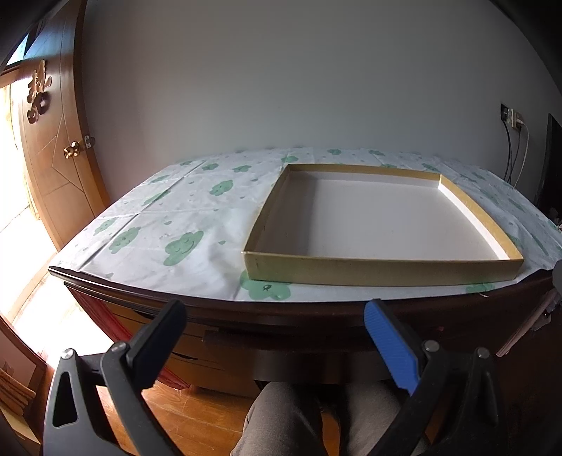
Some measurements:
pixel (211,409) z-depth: 25.3 in
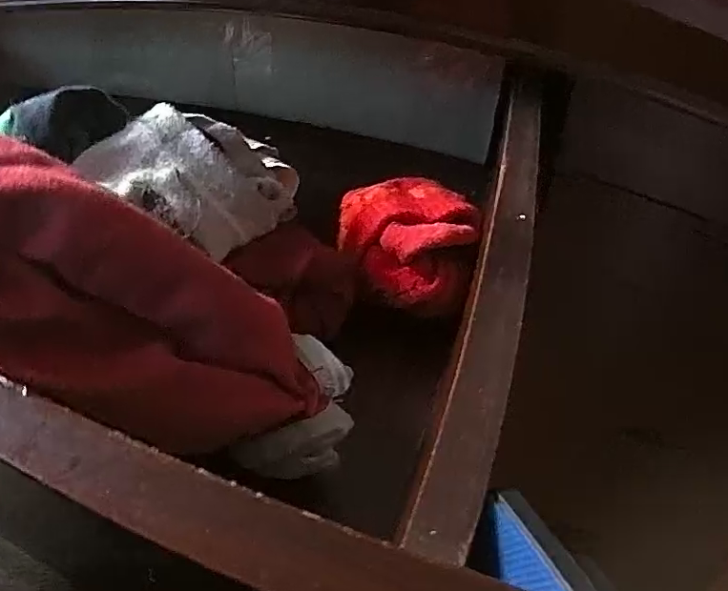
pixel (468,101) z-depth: 10.9 in
